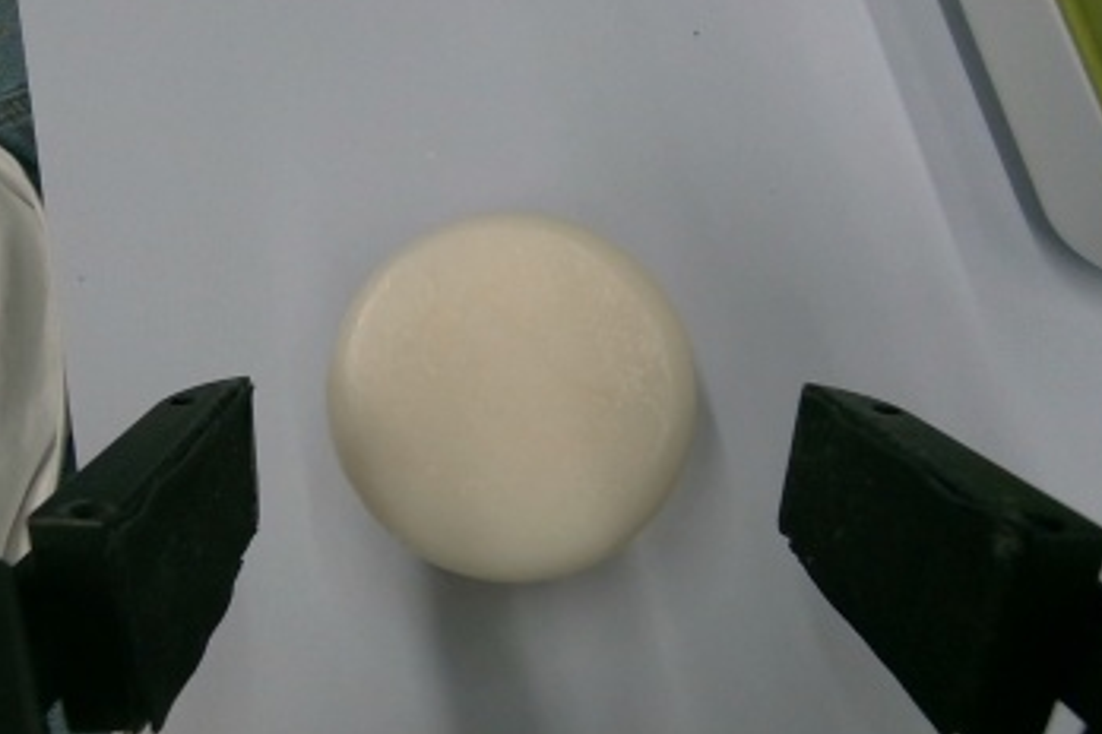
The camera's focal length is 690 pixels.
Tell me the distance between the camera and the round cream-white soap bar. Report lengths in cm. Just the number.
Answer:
11.6
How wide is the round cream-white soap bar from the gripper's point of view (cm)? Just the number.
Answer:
6.2
